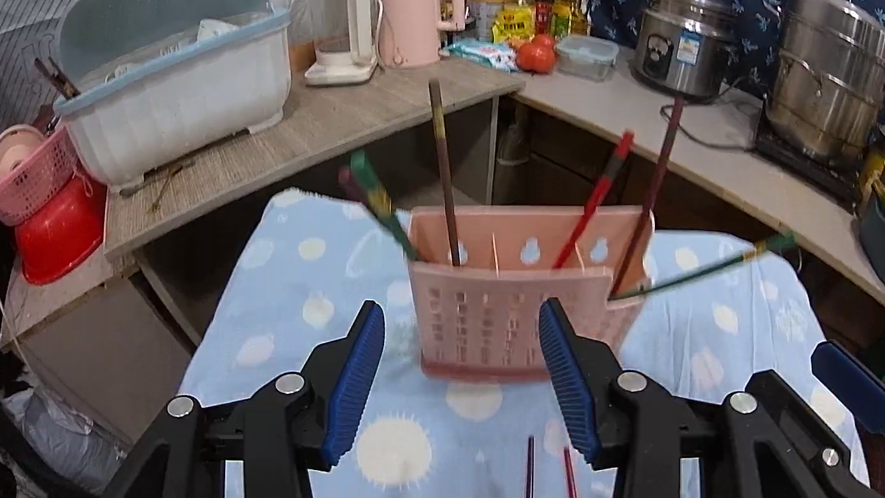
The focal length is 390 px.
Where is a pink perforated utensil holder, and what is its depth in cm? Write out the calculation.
Pixel: (478, 310)
Edge pixels: (413, 294), (608, 293)
Apparent size = √((608 − 413)² + (294 − 293)²) = 195 px
True size ≈ 13.7 cm
Depth = focal length × true size ÷ apparent size = 390 × 13.7 ÷ 195 = 27.4 cm
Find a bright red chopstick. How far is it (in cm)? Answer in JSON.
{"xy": [623, 146], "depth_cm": 27.1}
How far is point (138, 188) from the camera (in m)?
0.456
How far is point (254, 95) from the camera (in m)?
0.532
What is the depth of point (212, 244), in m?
0.599
